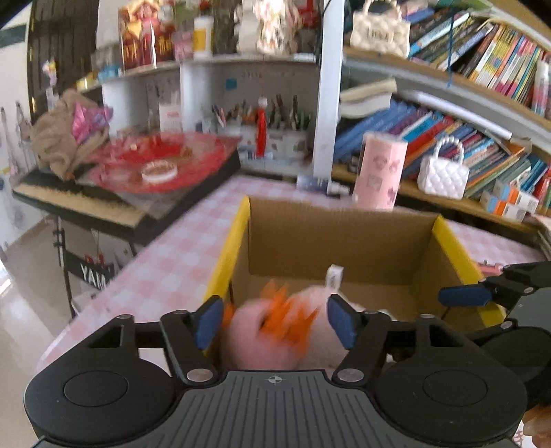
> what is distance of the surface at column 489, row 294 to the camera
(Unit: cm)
13.9 centimeters
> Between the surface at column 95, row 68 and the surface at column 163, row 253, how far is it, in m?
1.000 meters
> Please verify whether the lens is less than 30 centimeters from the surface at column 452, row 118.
no
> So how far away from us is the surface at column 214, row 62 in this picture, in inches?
24.6 inches
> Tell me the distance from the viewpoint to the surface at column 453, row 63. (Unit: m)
0.395 meters
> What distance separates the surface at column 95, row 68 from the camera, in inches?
27.5 inches
